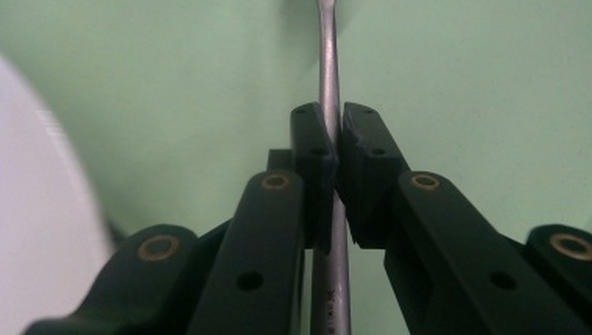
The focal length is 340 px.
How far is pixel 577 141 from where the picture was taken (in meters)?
0.156

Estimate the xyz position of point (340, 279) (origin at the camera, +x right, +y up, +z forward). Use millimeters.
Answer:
(12, -31, 92)

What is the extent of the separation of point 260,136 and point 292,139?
1.43 inches

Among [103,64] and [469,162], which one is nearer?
[103,64]

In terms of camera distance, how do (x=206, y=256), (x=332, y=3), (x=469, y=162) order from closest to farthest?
(x=206, y=256) < (x=332, y=3) < (x=469, y=162)

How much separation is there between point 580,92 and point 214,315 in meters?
0.195

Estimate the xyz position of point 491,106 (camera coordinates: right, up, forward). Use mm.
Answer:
(88, 27, 148)

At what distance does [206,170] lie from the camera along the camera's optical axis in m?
0.125

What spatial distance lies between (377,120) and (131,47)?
9.1 cm

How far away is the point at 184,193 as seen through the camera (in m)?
0.123

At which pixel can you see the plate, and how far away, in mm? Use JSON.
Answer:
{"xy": [27, 204], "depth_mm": 86}

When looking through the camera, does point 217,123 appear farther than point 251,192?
Yes

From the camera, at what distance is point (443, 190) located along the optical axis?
75 mm

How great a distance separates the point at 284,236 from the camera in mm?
64

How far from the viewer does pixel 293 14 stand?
134 millimetres

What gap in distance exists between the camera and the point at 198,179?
0.406ft

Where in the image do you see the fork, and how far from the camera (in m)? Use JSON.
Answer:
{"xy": [329, 72], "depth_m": 0.116}

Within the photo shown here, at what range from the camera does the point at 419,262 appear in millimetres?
68

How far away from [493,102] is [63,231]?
16.6 centimetres
